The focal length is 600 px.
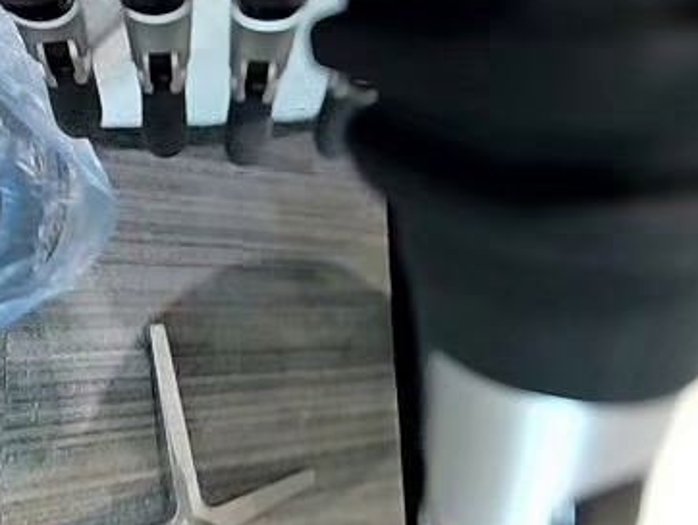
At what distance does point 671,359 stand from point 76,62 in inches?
5.70

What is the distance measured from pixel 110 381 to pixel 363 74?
2.241ft

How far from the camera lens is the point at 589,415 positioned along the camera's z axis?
7.2cm

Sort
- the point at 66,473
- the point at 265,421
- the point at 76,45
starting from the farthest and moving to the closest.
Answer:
1. the point at 265,421
2. the point at 66,473
3. the point at 76,45

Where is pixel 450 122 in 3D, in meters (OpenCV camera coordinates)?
(0.009, -0.013, 0.058)

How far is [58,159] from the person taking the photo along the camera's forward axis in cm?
39.7

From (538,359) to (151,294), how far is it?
68.7 centimetres

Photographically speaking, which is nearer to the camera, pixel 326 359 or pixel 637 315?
pixel 637 315

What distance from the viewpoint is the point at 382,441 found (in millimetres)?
959

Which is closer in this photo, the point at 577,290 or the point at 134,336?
the point at 577,290

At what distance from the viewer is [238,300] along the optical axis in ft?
2.58

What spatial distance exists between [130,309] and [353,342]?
0.36 metres

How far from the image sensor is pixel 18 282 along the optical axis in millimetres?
369

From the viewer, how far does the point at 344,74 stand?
6.7 centimetres

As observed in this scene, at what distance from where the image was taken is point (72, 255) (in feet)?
1.23

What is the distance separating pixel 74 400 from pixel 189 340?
0.15m

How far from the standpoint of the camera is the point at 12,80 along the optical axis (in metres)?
0.38

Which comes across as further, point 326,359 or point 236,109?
point 326,359

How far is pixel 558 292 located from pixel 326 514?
889 millimetres

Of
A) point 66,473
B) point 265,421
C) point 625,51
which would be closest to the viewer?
point 625,51

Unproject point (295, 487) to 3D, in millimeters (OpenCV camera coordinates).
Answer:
(-75, 304, 826)

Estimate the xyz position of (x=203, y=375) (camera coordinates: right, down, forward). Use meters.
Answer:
(-0.185, 0.143, 0.747)

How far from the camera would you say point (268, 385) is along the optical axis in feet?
2.67
